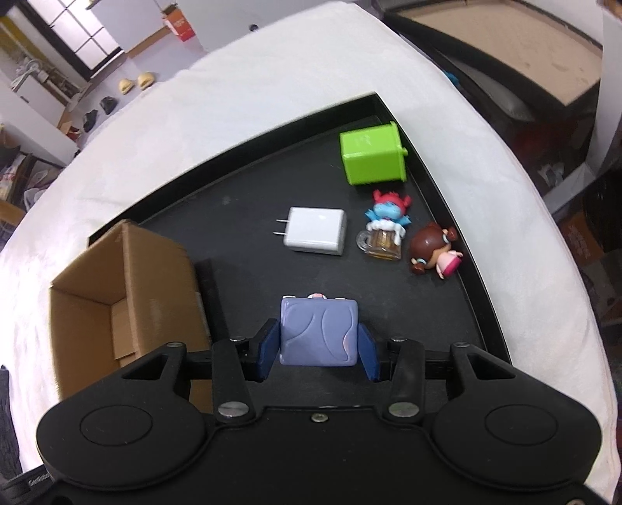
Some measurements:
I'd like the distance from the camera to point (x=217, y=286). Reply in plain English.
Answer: It's about 276 mm away.
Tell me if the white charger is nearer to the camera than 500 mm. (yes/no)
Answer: Yes
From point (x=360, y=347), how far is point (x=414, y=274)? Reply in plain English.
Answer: I get 132 mm.
